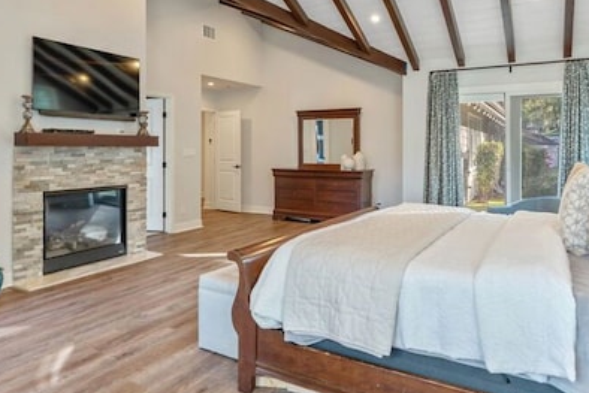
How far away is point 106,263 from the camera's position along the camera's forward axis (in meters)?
4.81

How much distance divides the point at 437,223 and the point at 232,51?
557cm

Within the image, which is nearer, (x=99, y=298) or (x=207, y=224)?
(x=99, y=298)

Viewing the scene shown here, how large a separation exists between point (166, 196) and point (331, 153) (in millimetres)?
2876

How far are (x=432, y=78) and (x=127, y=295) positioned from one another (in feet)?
16.4

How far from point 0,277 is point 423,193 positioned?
5281mm

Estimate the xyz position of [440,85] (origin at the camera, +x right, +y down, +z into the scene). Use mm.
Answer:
(2152, -1643, 6389)

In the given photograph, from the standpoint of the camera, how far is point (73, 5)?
4.33 meters

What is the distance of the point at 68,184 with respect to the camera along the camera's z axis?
176 inches

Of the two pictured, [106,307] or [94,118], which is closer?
[106,307]

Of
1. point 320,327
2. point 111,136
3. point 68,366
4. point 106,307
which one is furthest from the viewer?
point 111,136

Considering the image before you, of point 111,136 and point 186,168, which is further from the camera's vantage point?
point 186,168

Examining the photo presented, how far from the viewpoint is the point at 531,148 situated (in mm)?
6133

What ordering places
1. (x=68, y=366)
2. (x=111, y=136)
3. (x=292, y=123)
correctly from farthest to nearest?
(x=292, y=123) → (x=111, y=136) → (x=68, y=366)

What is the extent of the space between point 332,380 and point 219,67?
231 inches

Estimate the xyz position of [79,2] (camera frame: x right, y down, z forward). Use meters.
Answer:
(-2.18, -1.98, 4.38)

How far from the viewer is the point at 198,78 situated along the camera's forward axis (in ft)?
21.8

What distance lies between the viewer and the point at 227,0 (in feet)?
21.6

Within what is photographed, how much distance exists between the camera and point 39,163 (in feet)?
13.9

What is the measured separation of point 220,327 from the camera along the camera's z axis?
9.16 ft

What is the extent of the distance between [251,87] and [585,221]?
22.1ft

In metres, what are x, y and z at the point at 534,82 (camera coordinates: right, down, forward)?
(3.29, -1.57, 5.91)

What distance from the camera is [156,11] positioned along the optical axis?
5931mm
